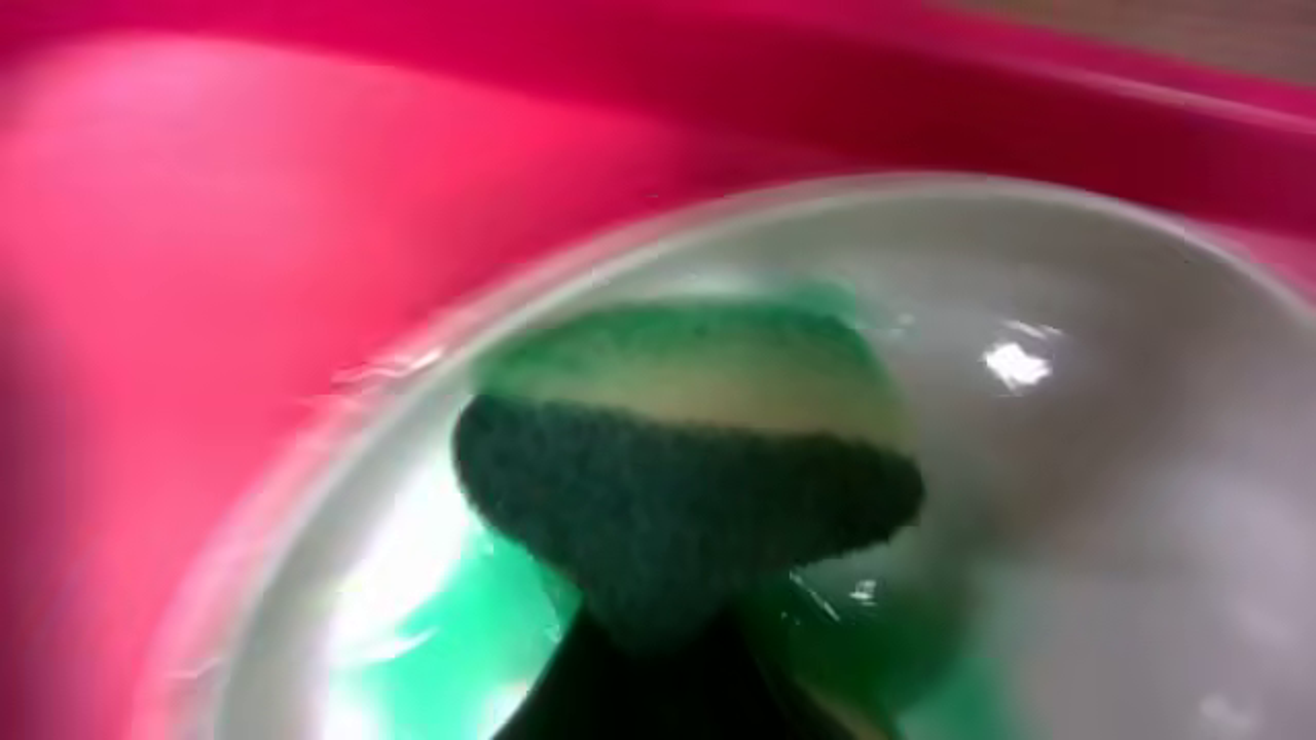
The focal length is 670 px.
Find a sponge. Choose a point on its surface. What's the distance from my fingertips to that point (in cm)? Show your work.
Where the fingertips would meet: pixel (654, 607), depth ≈ 9.5 cm
Sponge: pixel (683, 432), depth ≈ 8.5 cm
Forward = object depth - fingertip depth = 8.5 - 9.5 = -1.0 cm
Right of the fingertips ≈ 0.4 cm
Down from the fingertips ≈ -2.6 cm
Distance = sqrt(forward^2 + right^2 + down^2) = sqrt((-1.0)^2 + 0.4^2 + (-2.6)^2) = 2.8 cm
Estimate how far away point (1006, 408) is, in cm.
9.8
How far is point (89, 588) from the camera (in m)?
0.094
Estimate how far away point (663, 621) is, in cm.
8.0
